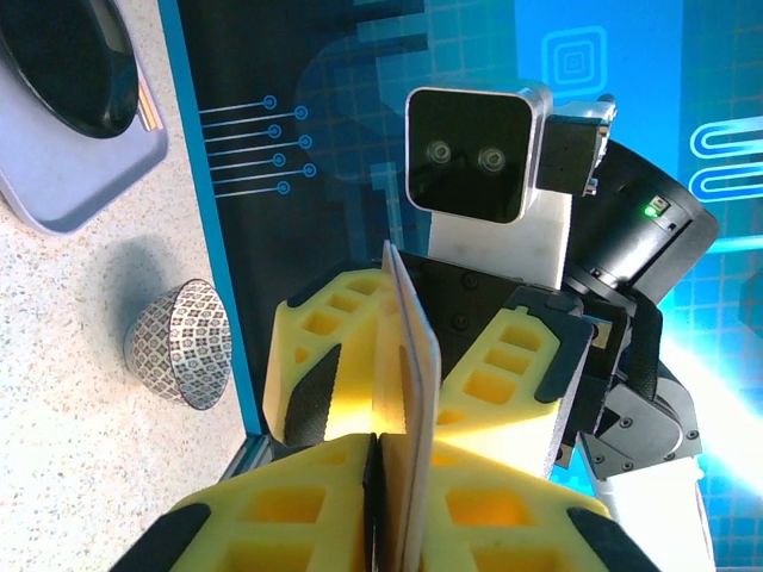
| forward end effector travel left to the grey tray at (x=72, y=179) | 28.2 cm |
| distance from fingertips to the patterned bowl at (x=180, y=343) | 38.4 cm |
| lateral correction for the grey tray at (x=72, y=179) | left 24.6 cm |
